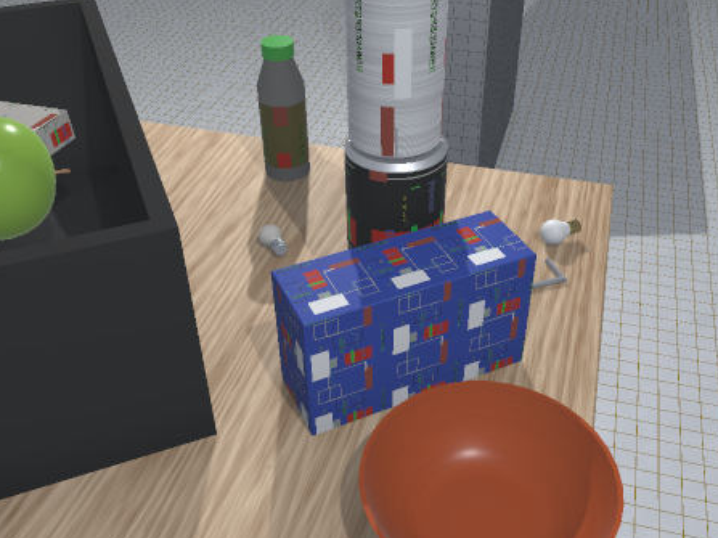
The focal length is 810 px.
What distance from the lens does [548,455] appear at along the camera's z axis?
50.8cm

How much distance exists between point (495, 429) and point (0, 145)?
36.6 centimetres

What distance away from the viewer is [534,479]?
507mm

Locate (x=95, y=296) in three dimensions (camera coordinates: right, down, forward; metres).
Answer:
(-0.145, 0.015, 0.454)

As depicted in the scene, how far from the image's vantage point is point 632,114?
7.903 feet

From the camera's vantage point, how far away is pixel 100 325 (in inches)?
18.35

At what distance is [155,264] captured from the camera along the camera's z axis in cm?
45.6

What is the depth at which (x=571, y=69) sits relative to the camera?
8.762ft

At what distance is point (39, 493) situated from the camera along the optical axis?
20.38 inches

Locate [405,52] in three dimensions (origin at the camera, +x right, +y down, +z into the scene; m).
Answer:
(0.029, -0.135, 0.498)

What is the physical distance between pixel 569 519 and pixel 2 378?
1.102 ft

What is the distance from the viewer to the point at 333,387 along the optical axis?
529 mm

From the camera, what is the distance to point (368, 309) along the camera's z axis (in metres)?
0.501

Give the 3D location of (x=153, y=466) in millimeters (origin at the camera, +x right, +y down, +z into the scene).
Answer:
(-133, 128, 532)

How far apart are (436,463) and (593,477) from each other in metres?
0.098

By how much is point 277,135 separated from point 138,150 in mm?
271
